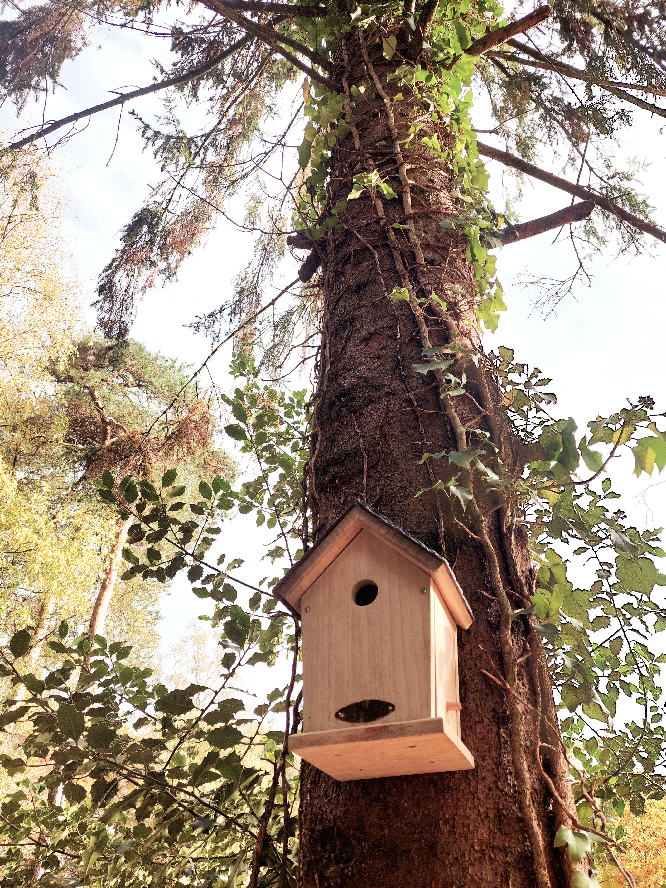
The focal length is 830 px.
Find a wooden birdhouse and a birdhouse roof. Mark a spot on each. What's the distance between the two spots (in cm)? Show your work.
Wooden birdhouse: pixel (376, 651), depth ≈ 76.0 cm
Birdhouse roof: pixel (390, 539), depth ≈ 78.9 cm
Difference across the image ≈ 10.1 cm
Depth difference = 78.9 − 76.0 = 2.9 cm
Total distance = √(difference across the image² + depth difference²) = √(10.1² + 2.9²) = 10.5 cm
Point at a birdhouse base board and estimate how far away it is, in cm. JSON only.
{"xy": [383, 750], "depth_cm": 71.4}
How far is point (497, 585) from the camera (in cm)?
85.5
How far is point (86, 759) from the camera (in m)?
0.93
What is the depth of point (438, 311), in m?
1.07
